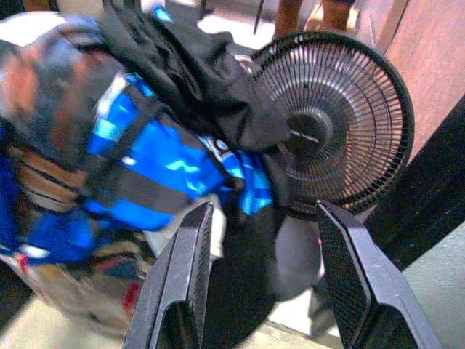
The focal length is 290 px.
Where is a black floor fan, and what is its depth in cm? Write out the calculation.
Position in the image: (341, 96)
Edge pixels: (316, 31), (364, 209)
Span in the image = sqrt((364 - 316)**2 + (209 - 31)**2) = 184 px
Actual span ~ 31.8 cm
Distance = focal length * actual span / span in the image = 290 * 31.8 / 184 = 50.1 cm
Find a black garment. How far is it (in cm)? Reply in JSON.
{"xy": [186, 63], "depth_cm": 32.1}
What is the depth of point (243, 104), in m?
0.330
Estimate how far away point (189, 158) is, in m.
0.271
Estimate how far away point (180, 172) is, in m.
0.259
